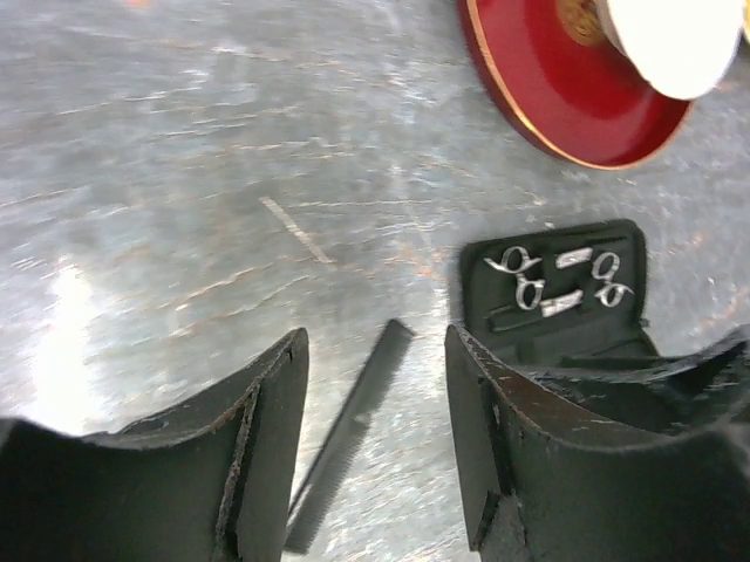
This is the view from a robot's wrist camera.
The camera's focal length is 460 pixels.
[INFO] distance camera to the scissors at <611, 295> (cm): 44.5
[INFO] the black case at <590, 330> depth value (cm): 43.6
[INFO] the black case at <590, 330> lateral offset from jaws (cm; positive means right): 20.1
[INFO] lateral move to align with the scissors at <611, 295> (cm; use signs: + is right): 22.5
